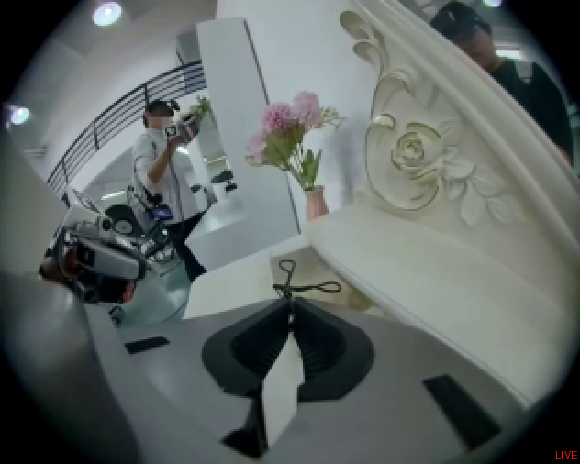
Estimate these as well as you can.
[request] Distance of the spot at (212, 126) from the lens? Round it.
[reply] 2.02 meters.
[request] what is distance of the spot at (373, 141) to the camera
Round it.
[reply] 0.16 meters.
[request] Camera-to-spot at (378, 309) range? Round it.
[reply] 0.11 meters.
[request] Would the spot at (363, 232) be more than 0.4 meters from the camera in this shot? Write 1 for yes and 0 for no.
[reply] 0
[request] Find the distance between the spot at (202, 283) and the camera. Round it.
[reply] 0.30 meters.
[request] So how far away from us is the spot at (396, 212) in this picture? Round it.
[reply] 0.17 meters.
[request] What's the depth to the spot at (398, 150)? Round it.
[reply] 0.12 meters.
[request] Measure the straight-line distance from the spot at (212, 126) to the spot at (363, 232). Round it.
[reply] 3.14 meters.
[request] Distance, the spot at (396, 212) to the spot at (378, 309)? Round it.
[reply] 0.14 meters.
